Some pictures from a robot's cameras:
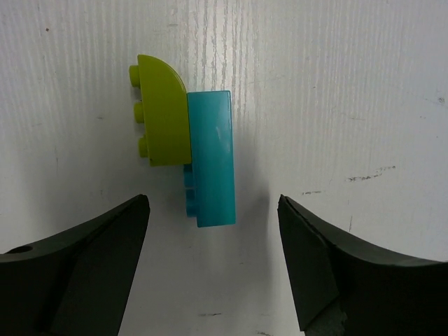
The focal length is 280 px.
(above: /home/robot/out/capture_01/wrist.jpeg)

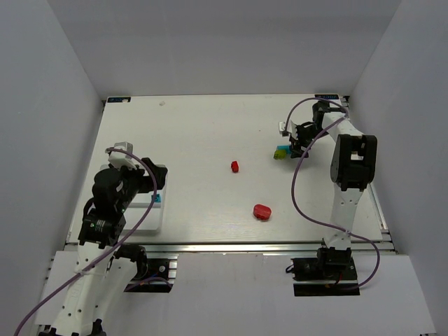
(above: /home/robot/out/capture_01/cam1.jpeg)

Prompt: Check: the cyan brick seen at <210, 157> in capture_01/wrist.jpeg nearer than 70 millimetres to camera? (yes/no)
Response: No.

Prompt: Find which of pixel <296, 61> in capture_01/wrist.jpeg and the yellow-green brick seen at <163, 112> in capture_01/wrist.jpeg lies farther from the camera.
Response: Pixel <296, 61> in capture_01/wrist.jpeg.

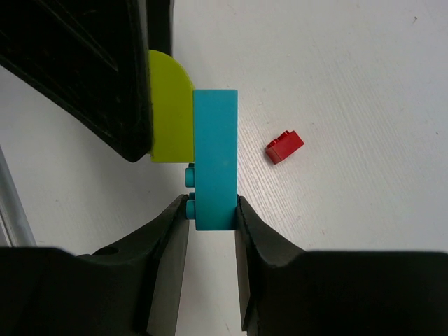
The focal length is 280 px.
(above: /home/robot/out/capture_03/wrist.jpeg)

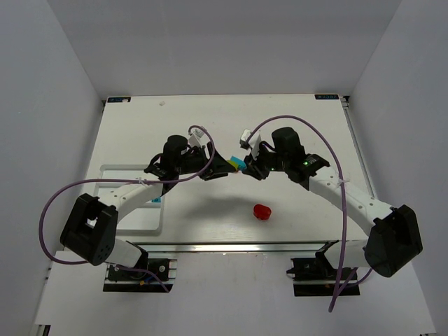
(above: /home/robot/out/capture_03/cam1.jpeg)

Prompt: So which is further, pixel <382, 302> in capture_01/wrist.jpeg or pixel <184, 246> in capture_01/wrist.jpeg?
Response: Pixel <184, 246> in capture_01/wrist.jpeg.

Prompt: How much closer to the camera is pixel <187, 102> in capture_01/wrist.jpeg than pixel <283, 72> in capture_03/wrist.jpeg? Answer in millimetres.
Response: 215 millimetres.

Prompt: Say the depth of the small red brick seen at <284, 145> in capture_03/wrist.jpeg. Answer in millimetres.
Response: 292 millimetres.

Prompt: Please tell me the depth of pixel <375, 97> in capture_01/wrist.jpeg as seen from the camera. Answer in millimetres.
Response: 163 millimetres.

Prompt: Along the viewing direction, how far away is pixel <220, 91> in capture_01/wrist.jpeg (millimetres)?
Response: 120 millimetres.

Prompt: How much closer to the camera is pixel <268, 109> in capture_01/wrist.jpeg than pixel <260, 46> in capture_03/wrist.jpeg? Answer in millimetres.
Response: 181 millimetres.

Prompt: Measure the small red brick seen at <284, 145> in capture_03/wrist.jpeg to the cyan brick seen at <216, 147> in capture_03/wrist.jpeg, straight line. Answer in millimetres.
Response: 186 millimetres.

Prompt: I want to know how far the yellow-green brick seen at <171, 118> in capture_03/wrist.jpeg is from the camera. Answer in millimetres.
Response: 116 millimetres.

